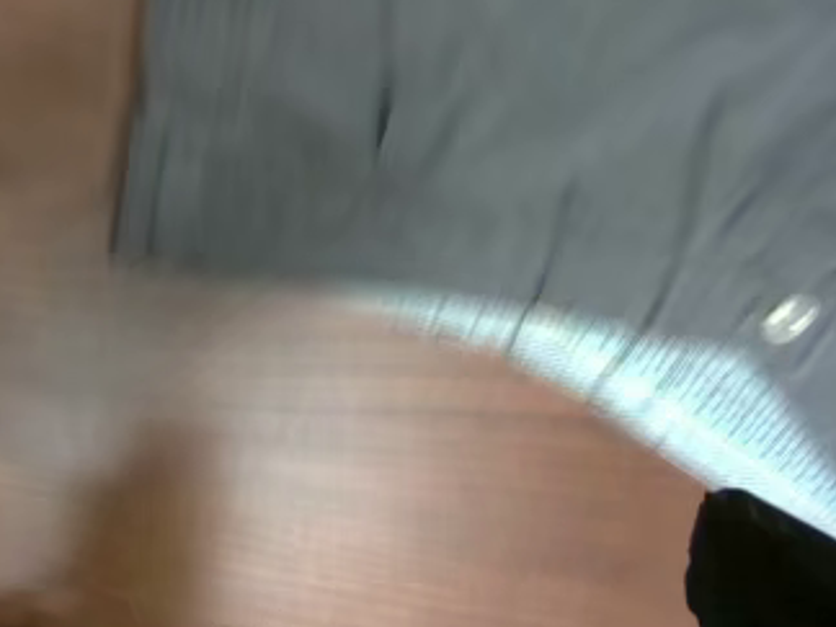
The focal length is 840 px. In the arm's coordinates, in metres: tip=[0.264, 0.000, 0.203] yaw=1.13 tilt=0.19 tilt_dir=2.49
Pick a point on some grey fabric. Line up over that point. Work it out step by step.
Grey fabric: pixel (636, 29)
Where the gripper would land: (270, 159)
Offset right in the image ≈ 0.126 m
Offset up in the image ≈ 0.046 m
Image right, in the arm's axes = (cos(yaw), sin(yaw)) = (cos(1.13), sin(1.13)) = (0.427, 0.904)
Image up, in the arm's axes = (-sin(yaw), cos(yaw)) = (-0.904, 0.427)
Move = offset right * image right + offset up * image up = 0.126 * (0.427, 0.904) + 0.046 * (-0.904, 0.427) = (0.012, 0.134) m
Target = tip + move = (0.264, 0.000) + (0.012, 0.134) = (0.276, 0.134) m
Length of the move = sqrt(0.012^2 + 0.134^2) = 0.135 m
Lined up before moving (within 0.02 m)? 0.135 >= 0.02, so no
